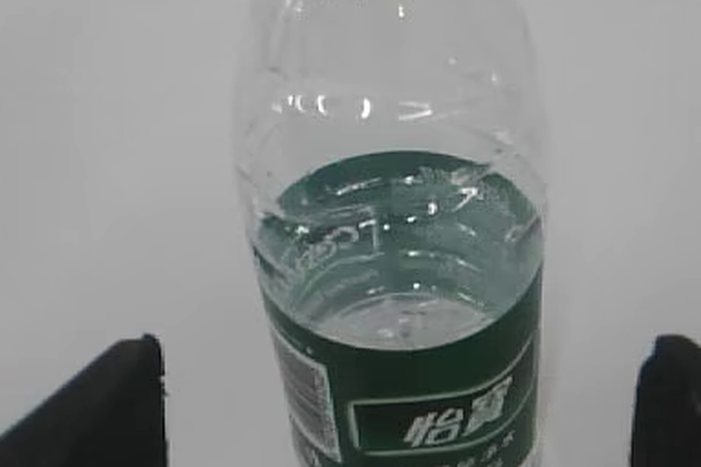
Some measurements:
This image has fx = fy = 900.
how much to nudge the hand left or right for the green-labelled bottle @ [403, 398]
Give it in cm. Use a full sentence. I need to move sideways to line up with the green-labelled bottle @ [403, 398], and the move is 0.2 centimeters to the right.
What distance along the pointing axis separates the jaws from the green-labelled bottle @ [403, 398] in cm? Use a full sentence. The forward offset of the green-labelled bottle @ [403, 398] from the gripper's fingertips along the approach axis is 4.0 centimeters.
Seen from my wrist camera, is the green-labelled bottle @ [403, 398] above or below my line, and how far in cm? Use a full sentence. Relative to where the jaws point in the wrist view, the green-labelled bottle @ [403, 398] is 3.6 centimeters down.
